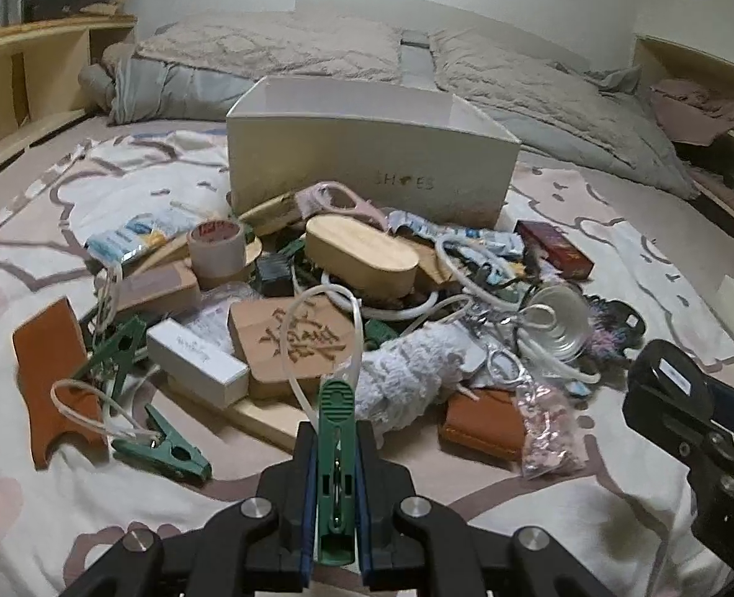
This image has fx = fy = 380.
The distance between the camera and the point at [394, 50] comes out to 93cm.
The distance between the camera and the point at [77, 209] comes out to 34cm.
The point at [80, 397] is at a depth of 15cm.
